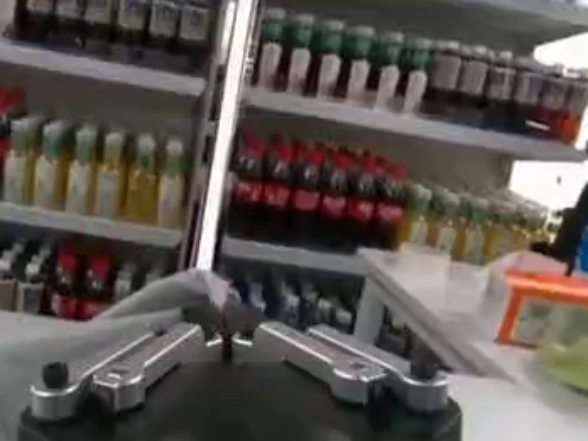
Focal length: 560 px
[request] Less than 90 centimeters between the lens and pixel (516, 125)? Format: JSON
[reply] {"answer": false}
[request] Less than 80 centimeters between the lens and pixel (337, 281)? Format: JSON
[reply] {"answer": false}
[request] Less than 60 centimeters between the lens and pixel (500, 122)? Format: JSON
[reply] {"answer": false}
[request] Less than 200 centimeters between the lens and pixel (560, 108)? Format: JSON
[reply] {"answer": true}
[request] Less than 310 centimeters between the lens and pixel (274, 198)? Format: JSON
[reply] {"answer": true}
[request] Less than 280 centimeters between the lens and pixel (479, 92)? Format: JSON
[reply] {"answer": true}
